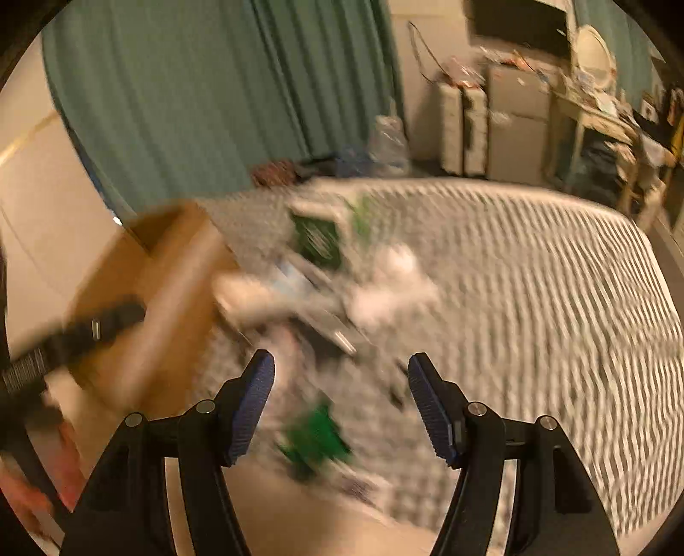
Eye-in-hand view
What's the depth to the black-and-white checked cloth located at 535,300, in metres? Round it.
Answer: 0.26 metres.
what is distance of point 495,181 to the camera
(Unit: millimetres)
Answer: 1405 millimetres.
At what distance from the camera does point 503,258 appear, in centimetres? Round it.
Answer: 31 centimetres.
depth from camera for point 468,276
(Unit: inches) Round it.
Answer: 12 inches.
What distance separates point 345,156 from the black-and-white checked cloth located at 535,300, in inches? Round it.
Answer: 60 inches.
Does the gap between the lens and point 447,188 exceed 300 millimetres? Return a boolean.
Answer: True
